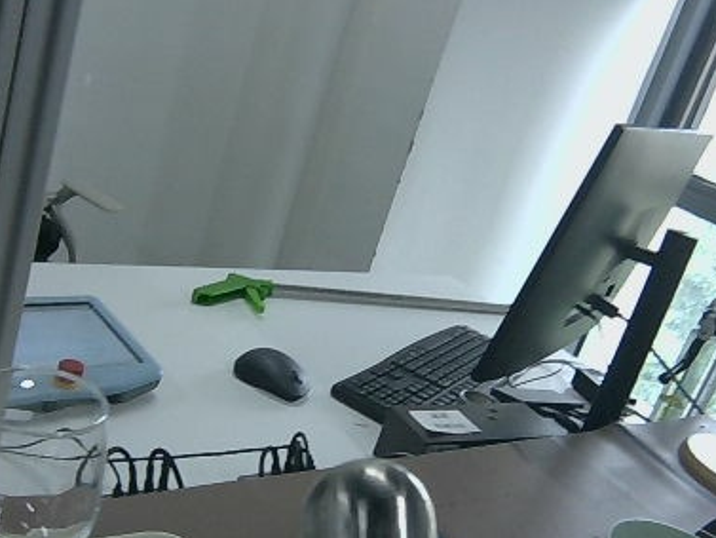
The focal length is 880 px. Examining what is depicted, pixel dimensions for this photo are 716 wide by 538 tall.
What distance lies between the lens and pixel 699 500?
995 mm

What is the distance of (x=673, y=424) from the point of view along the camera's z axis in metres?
1.189

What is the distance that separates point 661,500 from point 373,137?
66.76 inches

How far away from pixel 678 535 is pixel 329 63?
6.724ft

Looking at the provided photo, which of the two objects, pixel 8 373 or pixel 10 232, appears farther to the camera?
pixel 10 232

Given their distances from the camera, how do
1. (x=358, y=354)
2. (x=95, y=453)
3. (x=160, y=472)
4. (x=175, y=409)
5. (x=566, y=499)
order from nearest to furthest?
(x=95, y=453) < (x=160, y=472) < (x=566, y=499) < (x=175, y=409) < (x=358, y=354)

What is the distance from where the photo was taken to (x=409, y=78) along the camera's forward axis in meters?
2.431

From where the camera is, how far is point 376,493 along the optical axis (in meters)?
0.126

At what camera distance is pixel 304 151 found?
2.697m

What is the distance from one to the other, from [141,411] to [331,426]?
0.246m

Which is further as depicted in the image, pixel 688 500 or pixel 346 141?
pixel 346 141

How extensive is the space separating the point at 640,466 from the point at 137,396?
23.48 inches

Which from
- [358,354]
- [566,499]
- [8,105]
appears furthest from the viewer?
[358,354]

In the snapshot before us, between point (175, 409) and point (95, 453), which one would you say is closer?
point (95, 453)

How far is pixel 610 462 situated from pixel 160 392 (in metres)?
0.537

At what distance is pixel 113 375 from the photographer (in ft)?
3.318

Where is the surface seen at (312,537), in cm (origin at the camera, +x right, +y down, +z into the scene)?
(-0.7, 3.9, 12.7)

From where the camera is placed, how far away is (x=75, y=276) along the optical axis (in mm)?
1308

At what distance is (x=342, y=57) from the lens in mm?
2583

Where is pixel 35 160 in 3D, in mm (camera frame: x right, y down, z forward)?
(-187, -63, 507)

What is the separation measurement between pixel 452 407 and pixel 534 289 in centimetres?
21.8

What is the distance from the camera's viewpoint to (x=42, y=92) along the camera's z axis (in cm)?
49.4

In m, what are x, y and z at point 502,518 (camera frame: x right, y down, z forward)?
(0.136, 0.234, 0.826)
